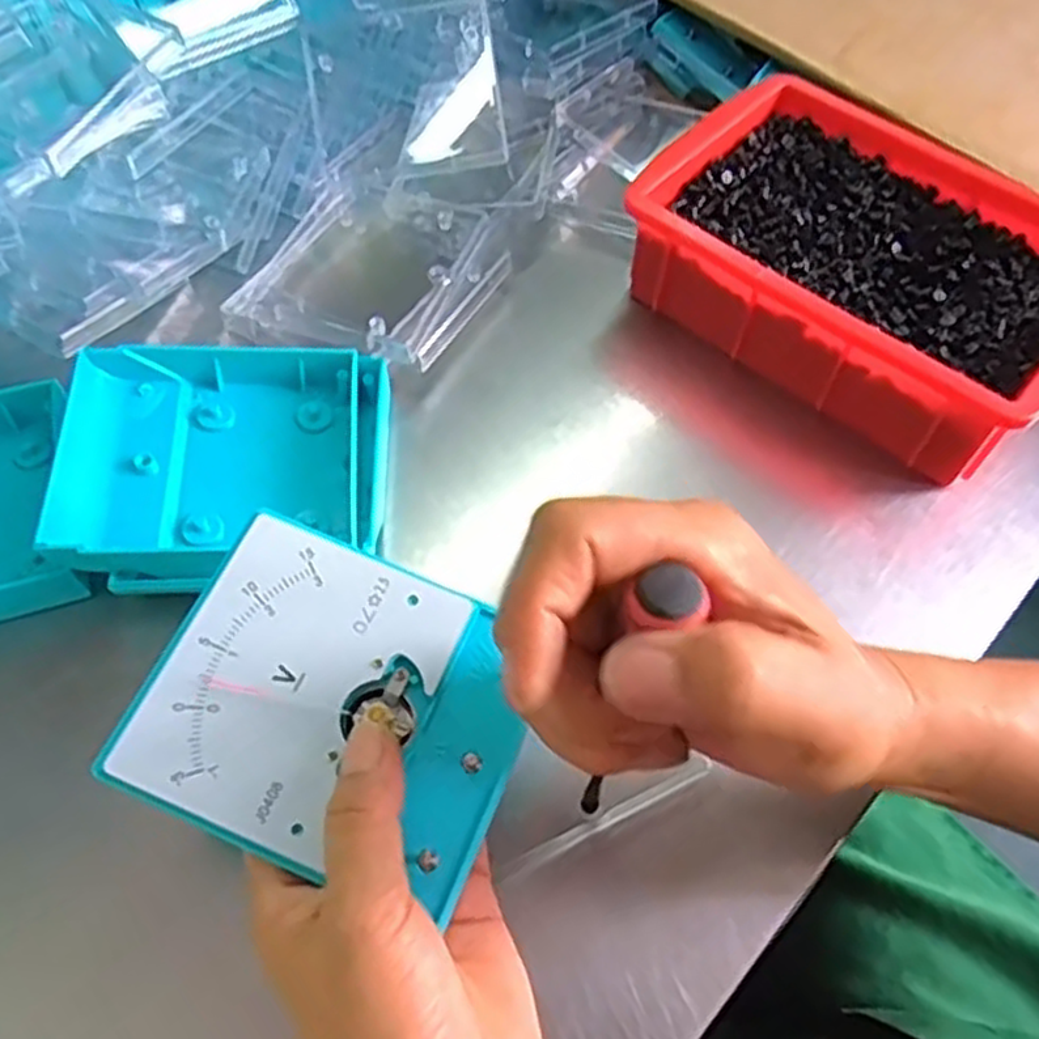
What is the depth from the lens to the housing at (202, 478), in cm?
36.3
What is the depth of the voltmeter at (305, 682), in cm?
27.3
